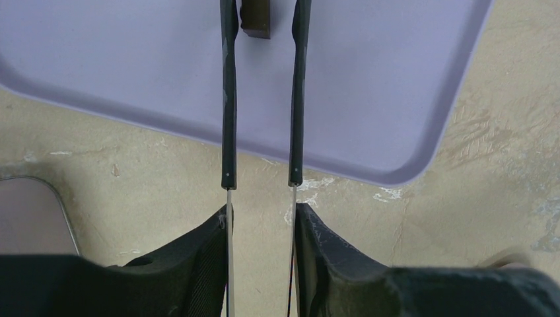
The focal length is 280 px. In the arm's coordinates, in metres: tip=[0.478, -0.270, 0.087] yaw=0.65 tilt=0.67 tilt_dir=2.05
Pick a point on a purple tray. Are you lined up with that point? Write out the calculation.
Purple tray: at (117, 59)
Where the gripper would land, going straight down: (261, 179)
Error right in the picture ≈ -0.092 m
Error up in the picture ≈ 0.082 m
Picture right, in the arm's axes = (cos(yaw), sin(yaw)) = (cos(0.65), sin(0.65)) = (0.796, 0.605)
Picture up, in the arm's axes = (-sin(yaw), cos(yaw)) = (-0.605, 0.796)
Move = error right × picture right + error up × picture up = -0.092 × (0.796, 0.605) + 0.082 × (-0.605, 0.796) = (-0.123, 0.010) m
Goal = tip + move = (0.478, -0.270) + (-0.123, 0.010) = (0.355, -0.260) m
Length of the move = √((-0.123)² + 0.010²) = 0.123 m
Lined up (within 0.02 m)? 0.123 ≥ 0.02, so no
